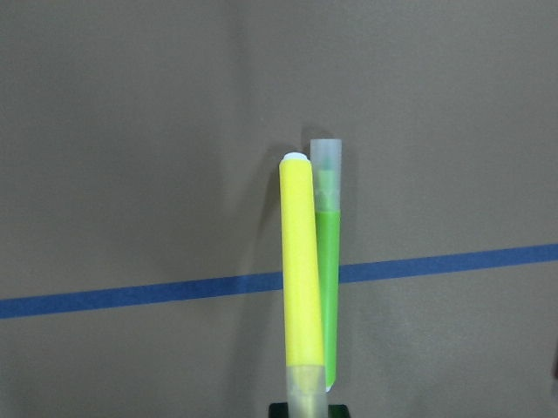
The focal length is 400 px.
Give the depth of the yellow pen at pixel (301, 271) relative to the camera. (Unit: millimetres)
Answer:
~161mm
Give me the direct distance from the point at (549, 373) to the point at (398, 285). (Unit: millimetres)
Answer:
~114mm
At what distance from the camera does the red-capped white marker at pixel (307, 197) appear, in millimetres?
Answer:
I don't see the red-capped white marker anywhere in the frame.
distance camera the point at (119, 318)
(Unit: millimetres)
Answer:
~211mm
